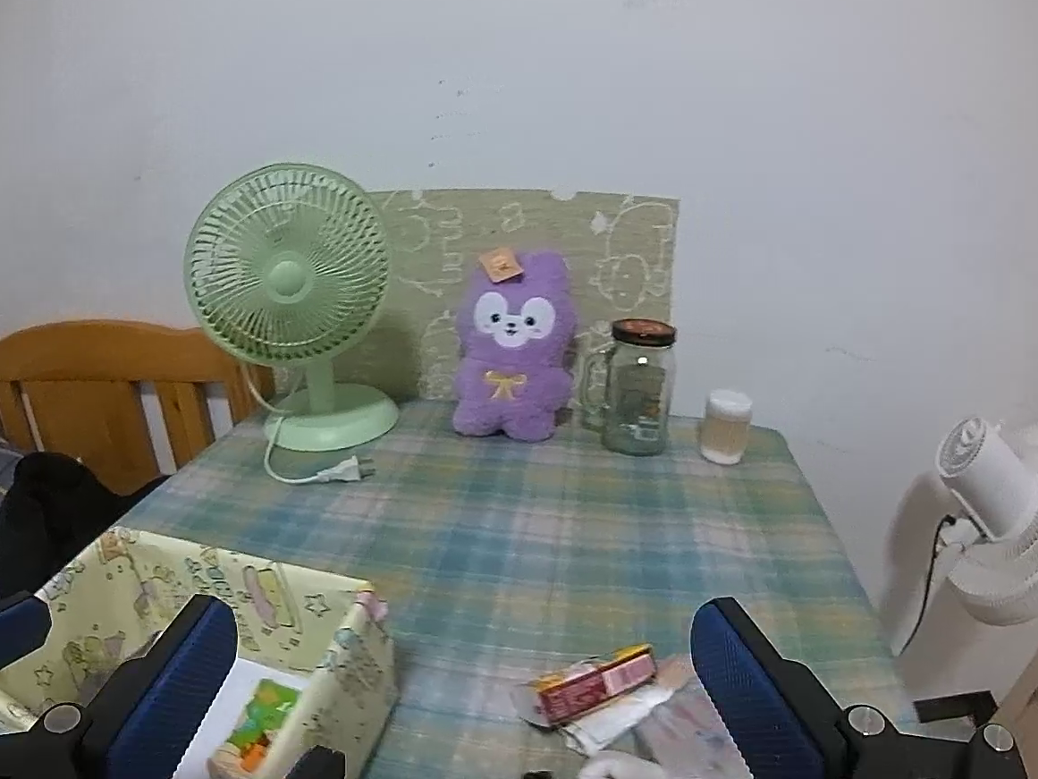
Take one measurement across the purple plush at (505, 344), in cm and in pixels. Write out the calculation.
True size ~ 12.2 cm
Opposite edges: (461, 342), (566, 347)
Size in the image = sqrt((566 - 461)**2 + (347 - 342)**2) = 105 px
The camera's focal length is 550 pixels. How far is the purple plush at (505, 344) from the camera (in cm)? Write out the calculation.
Depth = focal length * true size / size in the image = 550 * 12.2 / 105 = 63.9 cm
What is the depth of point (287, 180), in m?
0.471
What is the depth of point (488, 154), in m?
0.603
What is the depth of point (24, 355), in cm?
88.9
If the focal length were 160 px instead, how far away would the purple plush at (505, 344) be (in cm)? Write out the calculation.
Depth = focal length * true size / size in the image = 160 * 12.2 / 105 = 18.6 cm
